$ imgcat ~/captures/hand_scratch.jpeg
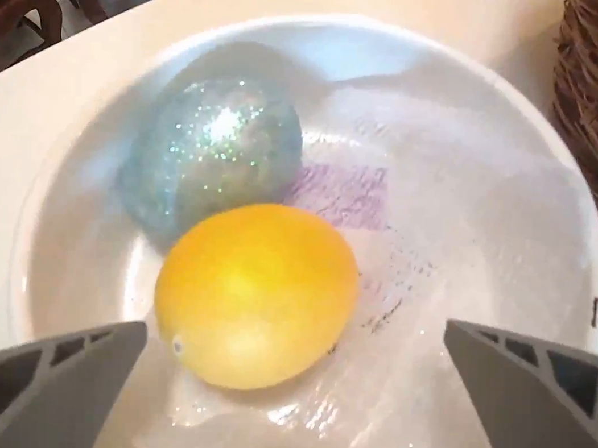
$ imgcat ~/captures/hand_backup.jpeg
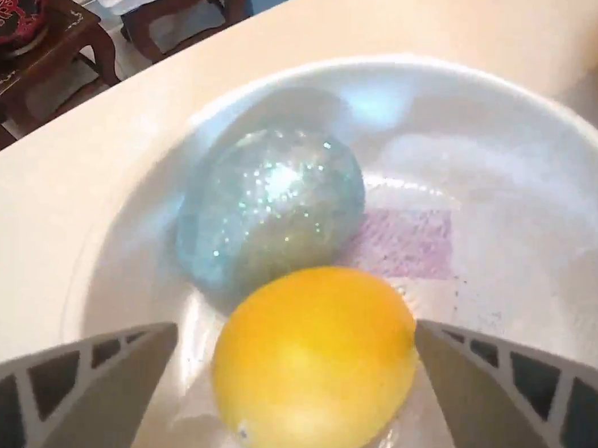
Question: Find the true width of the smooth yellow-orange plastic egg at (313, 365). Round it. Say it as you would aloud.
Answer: Four centimetres.

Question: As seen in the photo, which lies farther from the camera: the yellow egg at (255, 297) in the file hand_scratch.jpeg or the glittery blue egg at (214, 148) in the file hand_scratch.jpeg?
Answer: The glittery blue egg.

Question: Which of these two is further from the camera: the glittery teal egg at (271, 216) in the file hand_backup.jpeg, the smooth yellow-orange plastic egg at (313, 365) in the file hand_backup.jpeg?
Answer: The glittery teal egg.

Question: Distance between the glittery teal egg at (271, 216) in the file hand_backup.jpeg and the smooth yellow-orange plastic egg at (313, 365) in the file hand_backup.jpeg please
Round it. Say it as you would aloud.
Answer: Four centimetres.

